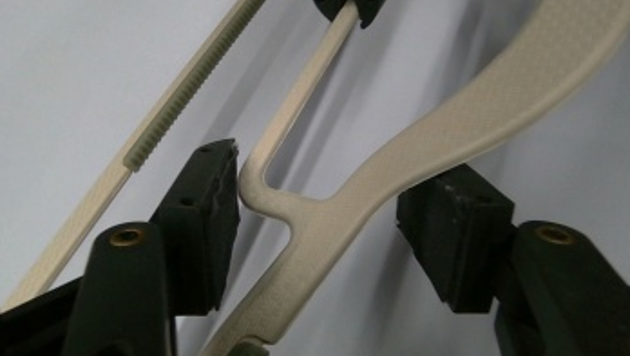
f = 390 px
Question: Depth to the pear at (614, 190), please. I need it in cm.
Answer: I can't see the pear here.

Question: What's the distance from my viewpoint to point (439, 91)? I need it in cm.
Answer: roughly 16.2 cm

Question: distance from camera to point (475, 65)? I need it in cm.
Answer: roughly 16.3 cm

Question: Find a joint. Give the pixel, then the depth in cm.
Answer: (328, 206), 9.3 cm

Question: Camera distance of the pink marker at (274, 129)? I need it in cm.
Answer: I can't spot any pink marker.

